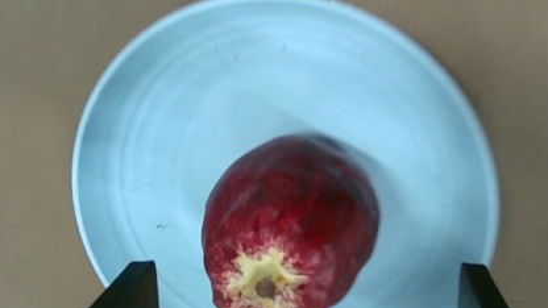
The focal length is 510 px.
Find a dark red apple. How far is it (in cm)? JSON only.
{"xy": [293, 229], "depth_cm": 17.4}
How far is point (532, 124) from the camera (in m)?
0.240
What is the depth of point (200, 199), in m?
0.261
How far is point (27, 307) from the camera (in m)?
0.294
